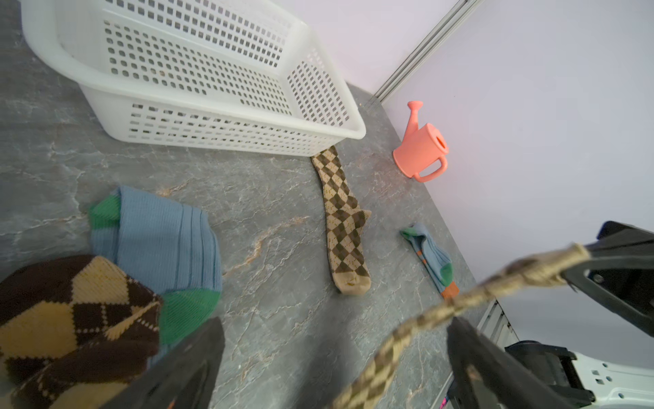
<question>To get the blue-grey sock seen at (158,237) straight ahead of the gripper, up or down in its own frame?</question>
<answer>down</answer>
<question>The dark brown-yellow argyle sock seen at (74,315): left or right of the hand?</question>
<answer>left</answer>
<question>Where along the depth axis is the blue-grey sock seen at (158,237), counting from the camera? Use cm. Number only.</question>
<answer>20.5</answer>
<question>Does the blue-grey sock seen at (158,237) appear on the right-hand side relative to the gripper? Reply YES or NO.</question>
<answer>NO</answer>
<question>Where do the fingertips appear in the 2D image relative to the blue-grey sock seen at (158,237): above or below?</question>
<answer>below</answer>
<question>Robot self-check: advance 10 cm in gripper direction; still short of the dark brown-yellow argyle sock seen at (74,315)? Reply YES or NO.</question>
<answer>NO</answer>
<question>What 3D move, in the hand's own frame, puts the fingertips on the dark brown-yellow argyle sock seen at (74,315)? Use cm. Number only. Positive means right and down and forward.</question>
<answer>-18.0, 5.2, 4.8</answer>
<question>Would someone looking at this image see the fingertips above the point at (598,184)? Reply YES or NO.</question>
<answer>NO</answer>
